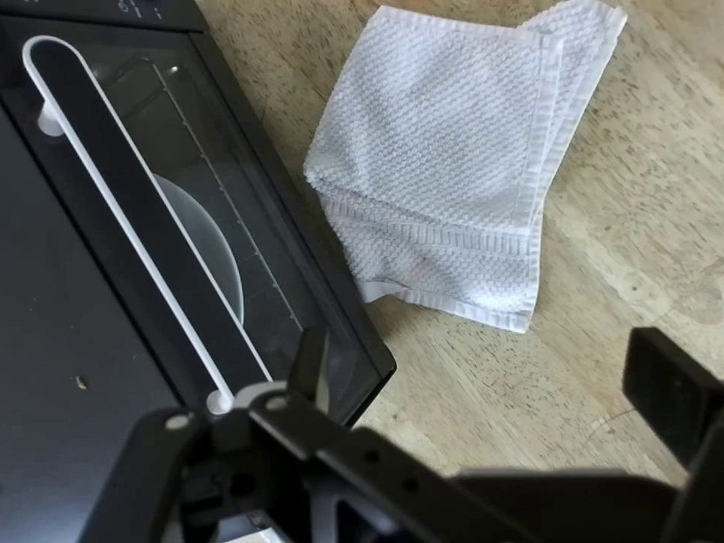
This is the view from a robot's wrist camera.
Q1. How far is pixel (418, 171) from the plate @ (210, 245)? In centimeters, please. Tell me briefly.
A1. The direct distance between pixel (418, 171) and the plate @ (210, 245) works out to 15.1 centimeters.

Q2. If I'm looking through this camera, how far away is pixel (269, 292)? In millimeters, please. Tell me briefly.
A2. Pixel (269, 292) has a depth from the camera of 355 millimeters.

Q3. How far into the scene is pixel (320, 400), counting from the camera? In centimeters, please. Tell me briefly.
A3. Seen from the camera, pixel (320, 400) lies at a depth of 13.3 centimeters.

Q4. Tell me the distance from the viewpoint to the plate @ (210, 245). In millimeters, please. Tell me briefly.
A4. The plate @ (210, 245) is at a depth of 334 millimeters.

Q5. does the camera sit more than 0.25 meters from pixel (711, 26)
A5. yes

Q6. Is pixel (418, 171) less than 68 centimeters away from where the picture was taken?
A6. yes

